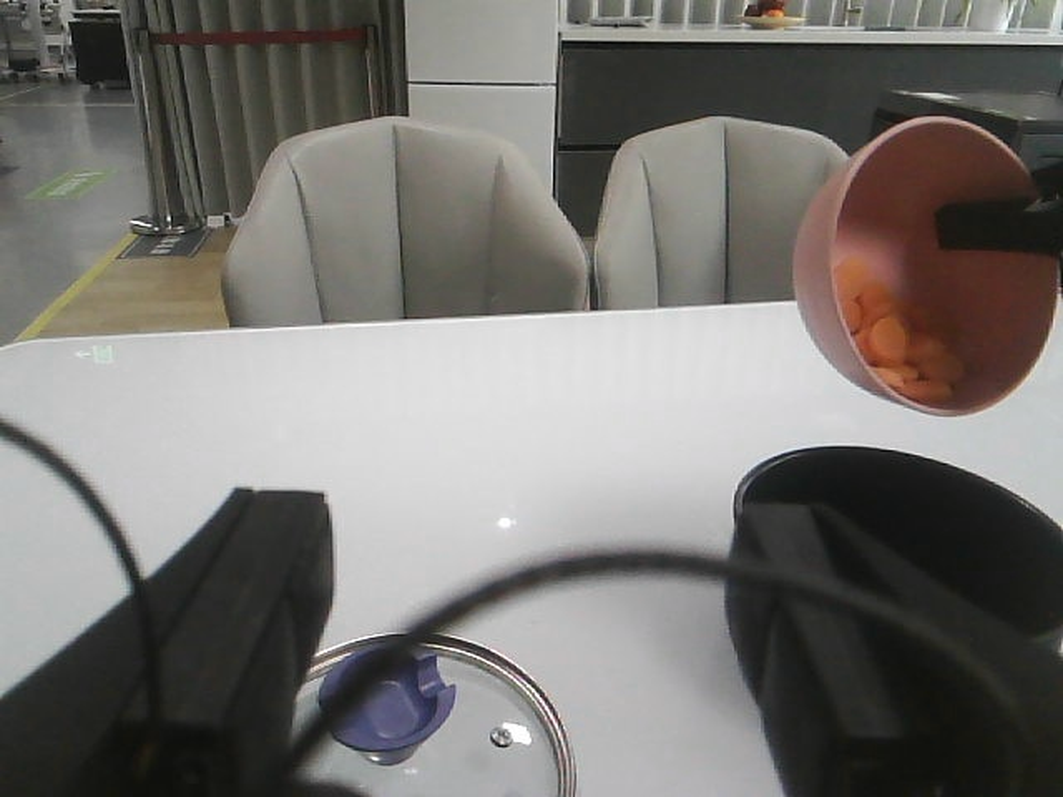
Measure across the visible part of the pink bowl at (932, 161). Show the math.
Real size ≈ 12.9 cm
Opposite edges: (837, 174), (1030, 366)
Size in pixels = √((1030 - 837)² + (366 - 174)²) = 272 px
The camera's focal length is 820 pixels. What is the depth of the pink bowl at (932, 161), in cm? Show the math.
Distance from the camera = focal length · real size / size in pixels = 820 · 12.9 / 272 = 38.9 cm
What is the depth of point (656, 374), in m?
0.795
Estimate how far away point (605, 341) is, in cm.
86.4
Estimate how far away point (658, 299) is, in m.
1.210
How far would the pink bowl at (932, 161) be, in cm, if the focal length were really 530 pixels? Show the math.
Distance from the camera = focal length · real size / size in pixels = 530 · 12.9 / 272 = 25.1 cm
